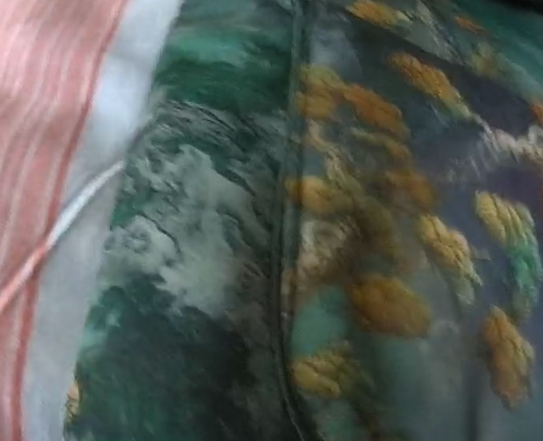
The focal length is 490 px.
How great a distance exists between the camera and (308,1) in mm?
155

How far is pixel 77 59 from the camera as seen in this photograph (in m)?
0.161

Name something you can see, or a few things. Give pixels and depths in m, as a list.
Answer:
- large green quilted jacket (396, 257): 0.116 m

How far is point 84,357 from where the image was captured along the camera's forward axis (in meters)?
0.089

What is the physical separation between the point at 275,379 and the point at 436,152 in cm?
8.3

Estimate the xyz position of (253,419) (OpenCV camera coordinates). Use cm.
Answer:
(-0.3, 3.8, 8.8)

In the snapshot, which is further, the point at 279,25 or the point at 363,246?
the point at 279,25

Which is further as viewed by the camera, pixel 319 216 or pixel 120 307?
pixel 319 216

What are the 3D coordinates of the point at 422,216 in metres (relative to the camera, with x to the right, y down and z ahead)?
(0.039, -0.002, 0.124)

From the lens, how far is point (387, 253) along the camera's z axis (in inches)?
4.54

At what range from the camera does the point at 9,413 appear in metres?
0.099

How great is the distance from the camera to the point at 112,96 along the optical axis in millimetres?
154

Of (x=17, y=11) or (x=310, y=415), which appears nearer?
(x=310, y=415)

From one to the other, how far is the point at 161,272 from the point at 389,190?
0.203 feet

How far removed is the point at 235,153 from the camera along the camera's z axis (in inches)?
4.52

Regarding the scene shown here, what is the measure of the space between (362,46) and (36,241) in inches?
4.39

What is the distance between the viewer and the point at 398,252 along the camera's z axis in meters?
0.117

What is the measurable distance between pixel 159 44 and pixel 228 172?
89 millimetres
